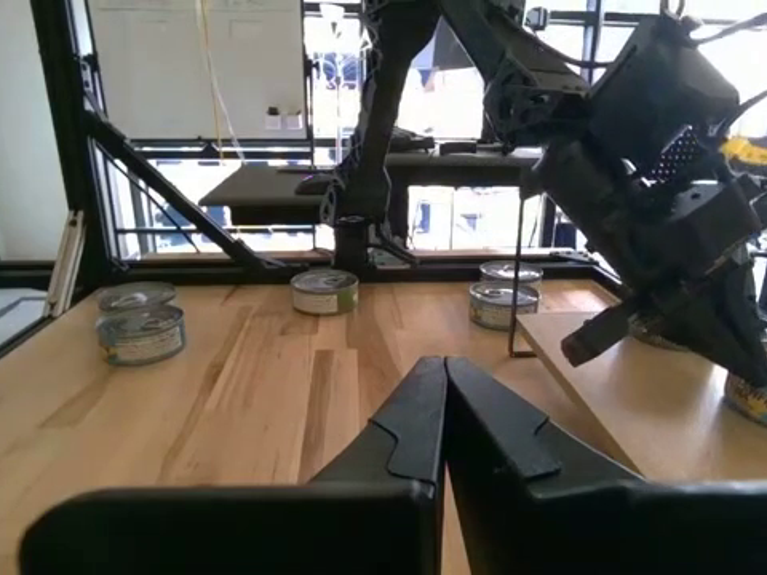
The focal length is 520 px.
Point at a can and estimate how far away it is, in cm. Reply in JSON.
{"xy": [323, 288], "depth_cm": 65.1}
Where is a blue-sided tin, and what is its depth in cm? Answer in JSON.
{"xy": [139, 333], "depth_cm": 51.8}
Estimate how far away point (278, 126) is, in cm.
345.1
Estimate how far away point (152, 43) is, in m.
3.33
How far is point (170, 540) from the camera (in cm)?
3.6
